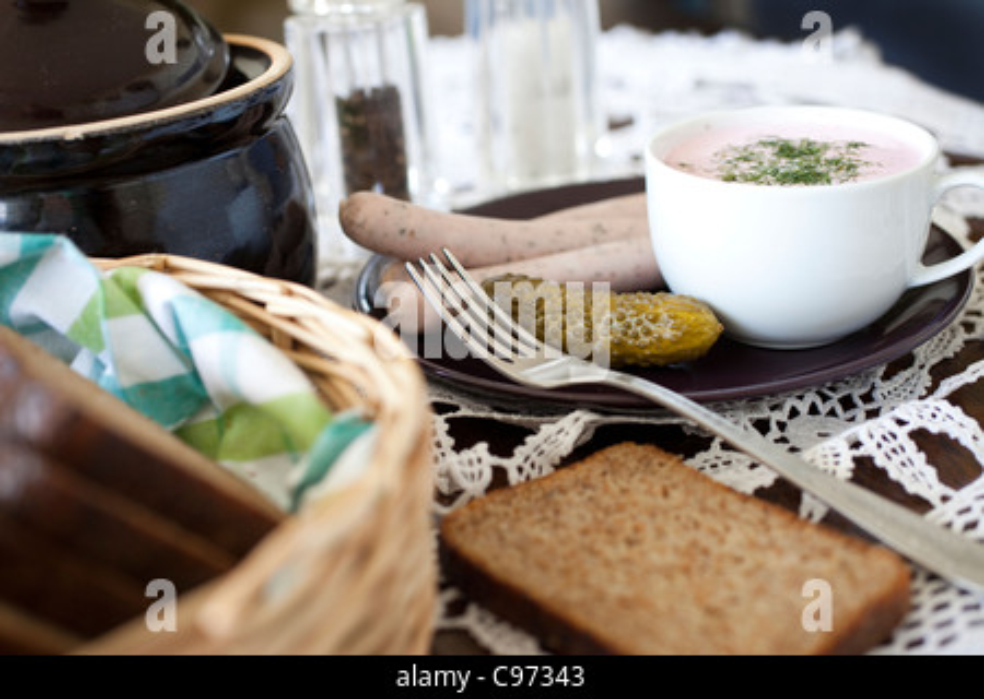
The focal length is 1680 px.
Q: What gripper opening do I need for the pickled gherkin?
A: Approximately 0.021 m.
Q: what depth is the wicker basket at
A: Approximately 0.344 m.
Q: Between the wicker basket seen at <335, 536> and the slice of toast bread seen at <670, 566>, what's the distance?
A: Approximately 0.109 m.
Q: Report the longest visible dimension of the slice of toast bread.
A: Approximately 0.117 m.
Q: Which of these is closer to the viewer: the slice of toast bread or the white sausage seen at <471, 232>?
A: The slice of toast bread.
